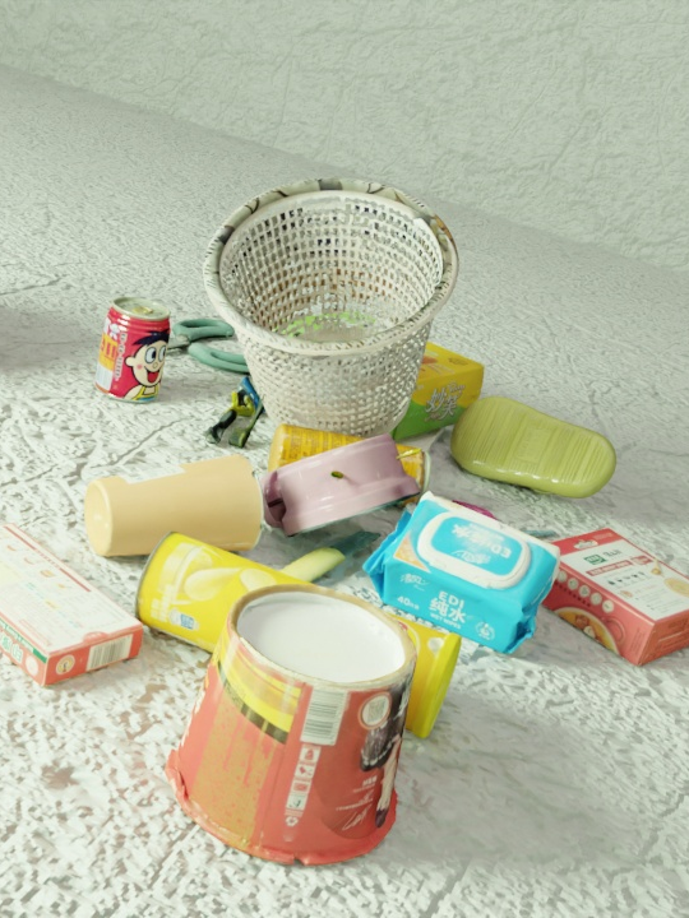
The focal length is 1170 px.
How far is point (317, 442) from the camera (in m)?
1.063
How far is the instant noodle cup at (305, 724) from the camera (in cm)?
67.0
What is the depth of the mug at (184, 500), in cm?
90.8
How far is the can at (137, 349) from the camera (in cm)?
119.4
